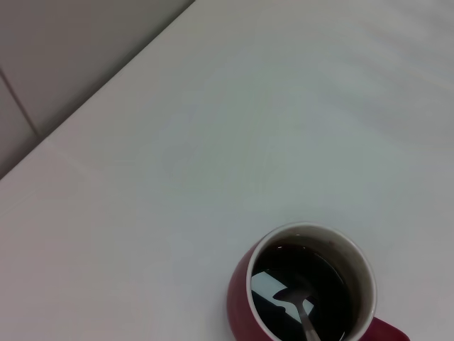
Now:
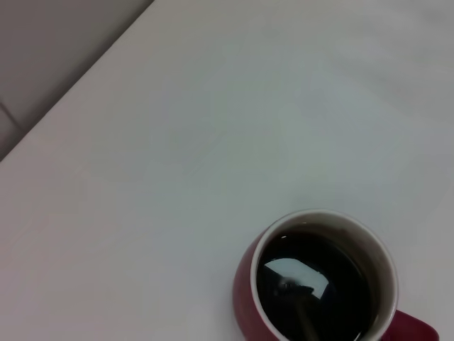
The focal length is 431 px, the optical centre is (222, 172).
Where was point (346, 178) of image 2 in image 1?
[335, 198]
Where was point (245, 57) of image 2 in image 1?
[248, 83]
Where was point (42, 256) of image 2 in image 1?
[52, 254]
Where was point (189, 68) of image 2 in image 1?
[196, 89]
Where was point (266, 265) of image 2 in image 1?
[257, 275]
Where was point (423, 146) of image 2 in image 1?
[406, 173]
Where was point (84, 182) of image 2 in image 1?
[94, 189]
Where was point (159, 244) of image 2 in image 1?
[162, 249]
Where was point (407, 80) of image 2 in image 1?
[394, 112]
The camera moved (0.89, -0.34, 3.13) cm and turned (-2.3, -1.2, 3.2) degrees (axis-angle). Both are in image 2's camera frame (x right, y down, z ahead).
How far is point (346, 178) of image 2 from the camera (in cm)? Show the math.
Same point in image 1: (335, 198)
Lens distortion: small
Corrected for the turn = (335, 198) rotated by (2.3, 1.2, -3.2) degrees = (345, 174)
Shift in y = 174 − 178 = -4 px, too small to triangulate
Depth by eye ≈ 35.3 cm
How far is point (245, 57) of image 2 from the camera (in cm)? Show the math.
Same point in image 1: (248, 83)
Lens distortion: small
Corrected for the turn = (248, 83) rotated by (2.3, 1.2, -3.2) degrees = (252, 63)
Shift in x = 252 − 245 = 7 px, too small to triangulate
Depth by eye ≈ 40.3 cm
